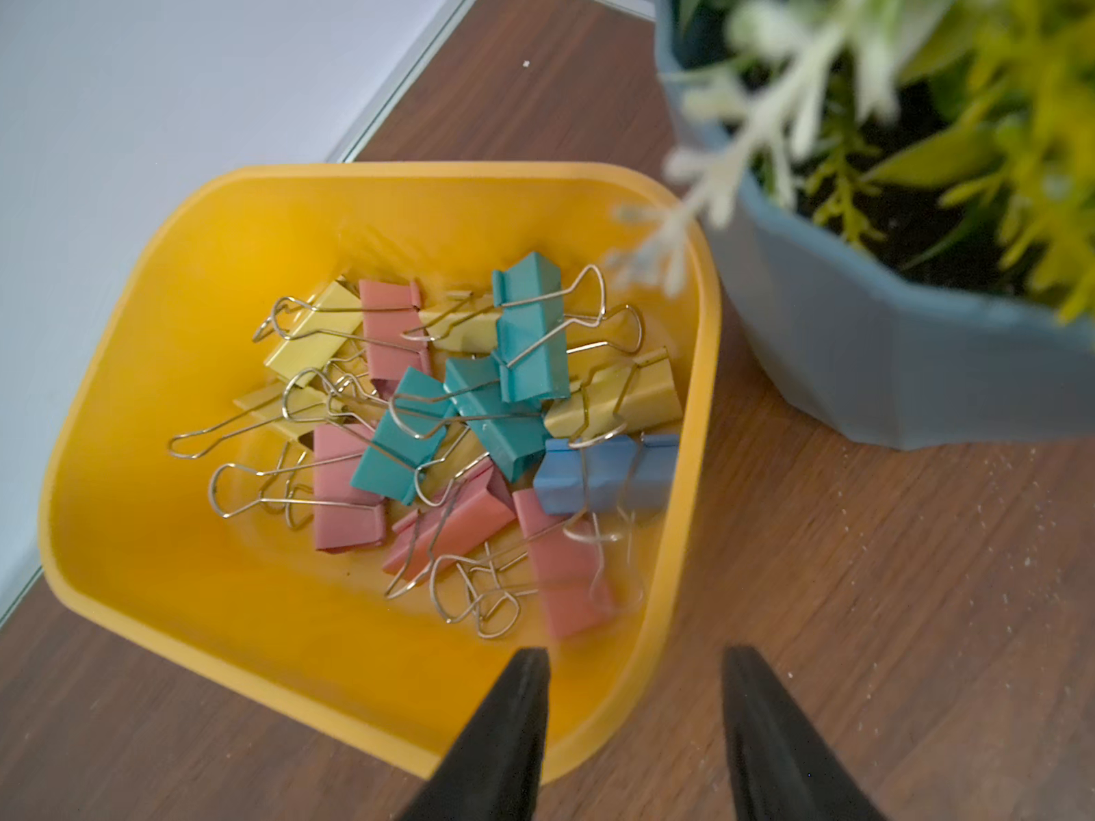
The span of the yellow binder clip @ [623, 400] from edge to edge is 1.0 inches.
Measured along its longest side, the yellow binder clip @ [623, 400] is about 1.9 inches.
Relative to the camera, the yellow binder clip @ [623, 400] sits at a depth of 6.6 inches.
